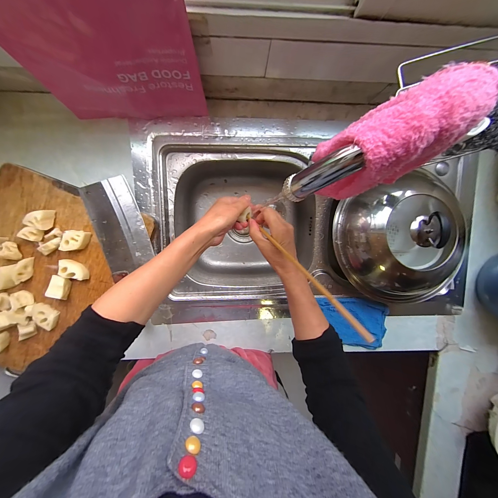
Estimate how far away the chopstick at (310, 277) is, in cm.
34.6
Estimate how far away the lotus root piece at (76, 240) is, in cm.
43.4
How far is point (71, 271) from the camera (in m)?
0.428
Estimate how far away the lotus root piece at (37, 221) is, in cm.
42.4
